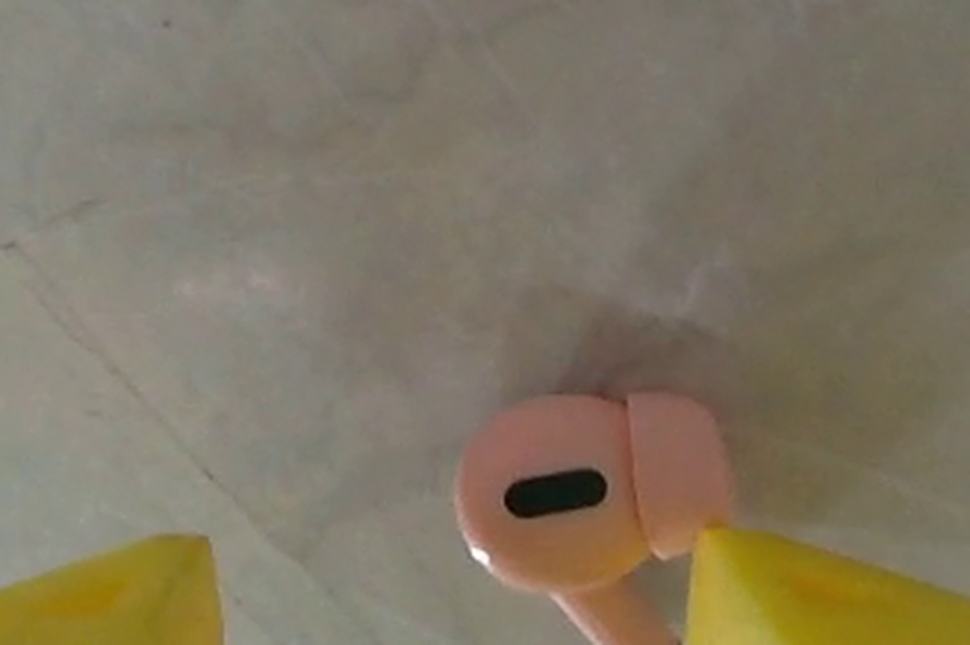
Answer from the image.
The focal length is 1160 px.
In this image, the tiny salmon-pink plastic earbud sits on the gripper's right.
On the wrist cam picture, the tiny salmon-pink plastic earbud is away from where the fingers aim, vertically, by 0.8 cm up.
